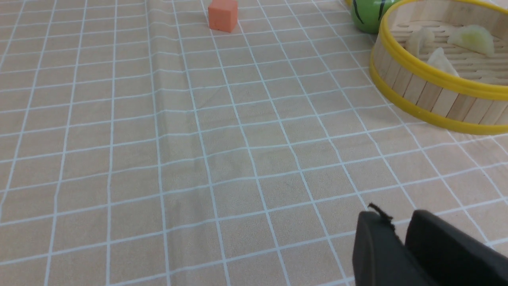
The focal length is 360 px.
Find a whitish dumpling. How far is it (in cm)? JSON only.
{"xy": [471, 37], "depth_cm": 48.5}
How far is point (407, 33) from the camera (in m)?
0.514
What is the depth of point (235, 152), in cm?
39.4
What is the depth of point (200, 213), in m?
0.340
